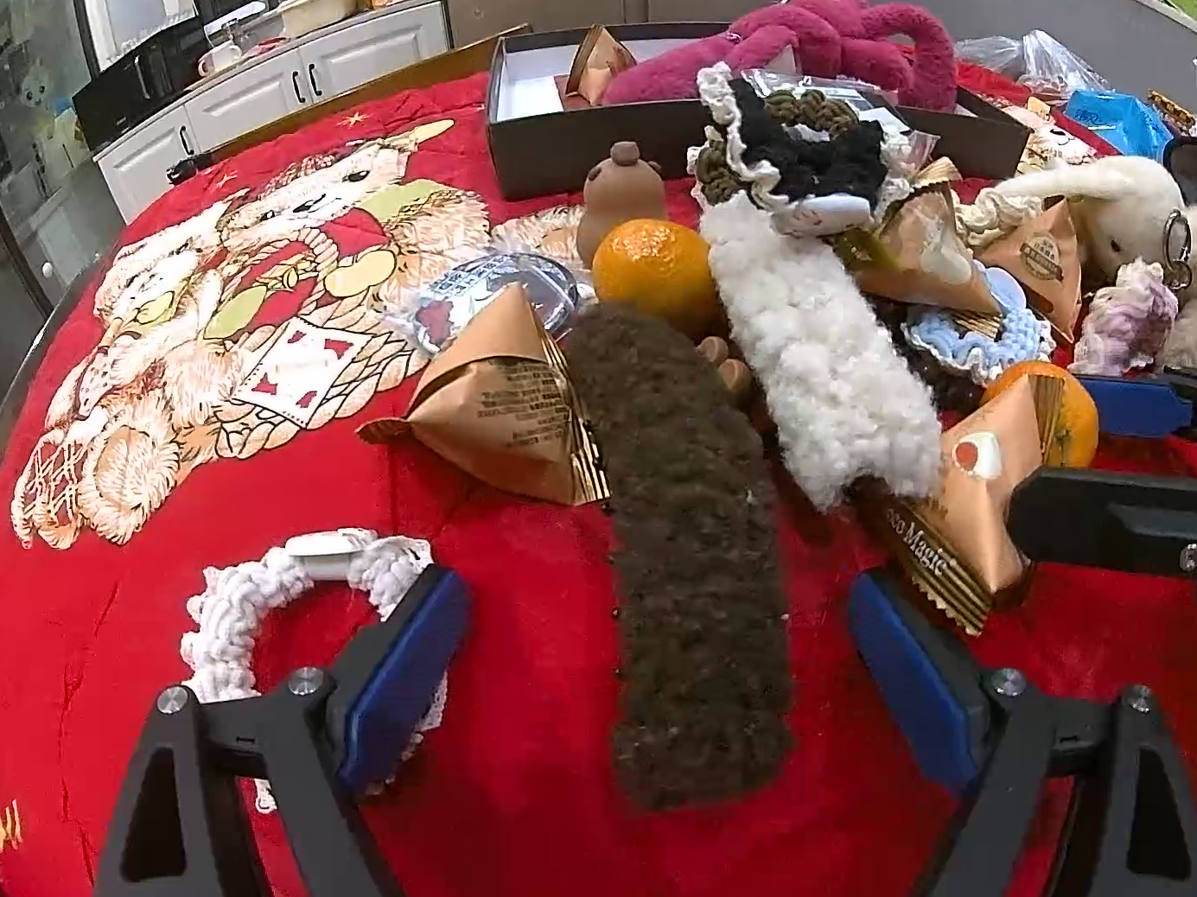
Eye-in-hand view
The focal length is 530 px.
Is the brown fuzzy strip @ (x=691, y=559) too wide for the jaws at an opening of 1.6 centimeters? Yes
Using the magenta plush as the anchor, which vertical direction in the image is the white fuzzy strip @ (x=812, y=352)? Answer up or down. Down
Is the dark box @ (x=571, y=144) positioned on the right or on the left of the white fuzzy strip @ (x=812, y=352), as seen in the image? Left
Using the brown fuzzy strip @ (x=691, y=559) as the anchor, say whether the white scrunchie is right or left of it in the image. Left
